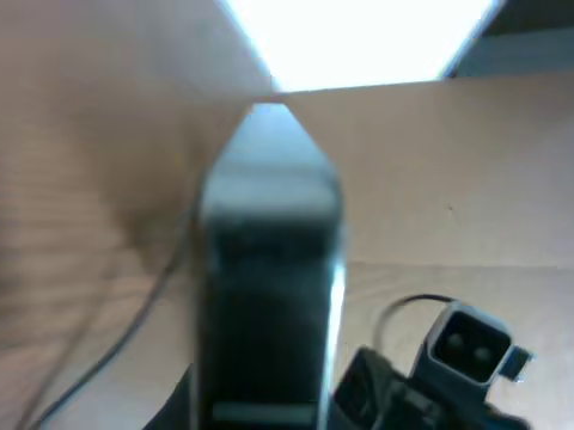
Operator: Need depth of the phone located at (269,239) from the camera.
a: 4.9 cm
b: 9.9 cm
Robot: a
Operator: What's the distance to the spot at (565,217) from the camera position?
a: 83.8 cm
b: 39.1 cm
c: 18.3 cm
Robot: a
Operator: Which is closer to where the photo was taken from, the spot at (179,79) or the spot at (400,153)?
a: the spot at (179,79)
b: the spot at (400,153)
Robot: a
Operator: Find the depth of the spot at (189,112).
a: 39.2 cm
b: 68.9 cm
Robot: a
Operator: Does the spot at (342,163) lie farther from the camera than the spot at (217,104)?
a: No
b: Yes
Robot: b
